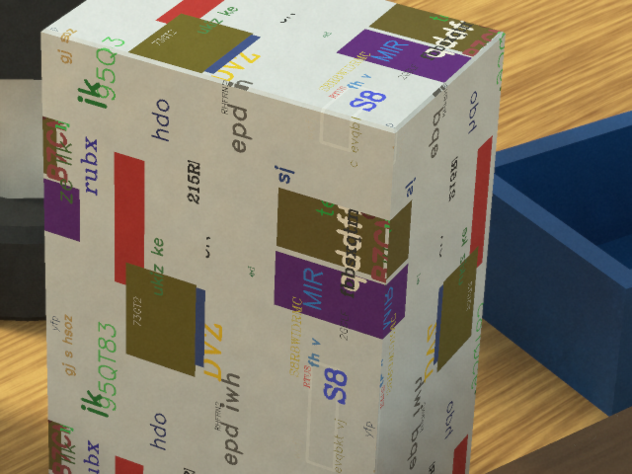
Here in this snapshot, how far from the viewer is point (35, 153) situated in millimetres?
821

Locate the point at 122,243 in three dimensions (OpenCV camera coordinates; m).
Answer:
(-0.051, 0.002, 0.688)

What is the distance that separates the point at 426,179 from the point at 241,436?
0.093 meters

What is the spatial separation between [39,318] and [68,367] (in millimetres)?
113

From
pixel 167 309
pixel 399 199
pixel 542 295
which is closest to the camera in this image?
pixel 399 199

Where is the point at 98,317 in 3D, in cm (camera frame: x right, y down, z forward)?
(-5.9, 2.2, 70.5)

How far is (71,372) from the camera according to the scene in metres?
0.719

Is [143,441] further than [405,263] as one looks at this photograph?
Yes

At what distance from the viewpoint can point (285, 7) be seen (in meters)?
0.685

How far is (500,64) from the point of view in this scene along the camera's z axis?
68.1 centimetres

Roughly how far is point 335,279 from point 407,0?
399 mm

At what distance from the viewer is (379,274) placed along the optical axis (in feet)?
2.137

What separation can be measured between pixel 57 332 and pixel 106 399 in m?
0.023

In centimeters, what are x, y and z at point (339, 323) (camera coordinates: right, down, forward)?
(0.6, 2.2, 66.5)

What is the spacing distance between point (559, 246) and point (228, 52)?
0.173 meters

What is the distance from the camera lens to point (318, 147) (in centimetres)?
64.3

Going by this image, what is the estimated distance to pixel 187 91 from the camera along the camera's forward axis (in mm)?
655

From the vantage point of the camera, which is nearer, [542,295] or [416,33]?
[416,33]

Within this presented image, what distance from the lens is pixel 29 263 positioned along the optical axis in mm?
817

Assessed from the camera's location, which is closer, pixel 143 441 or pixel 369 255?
pixel 369 255

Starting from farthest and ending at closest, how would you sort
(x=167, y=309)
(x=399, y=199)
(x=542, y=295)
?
1. (x=542, y=295)
2. (x=167, y=309)
3. (x=399, y=199)

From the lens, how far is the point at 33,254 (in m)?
0.815

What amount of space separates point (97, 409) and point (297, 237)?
0.313 ft
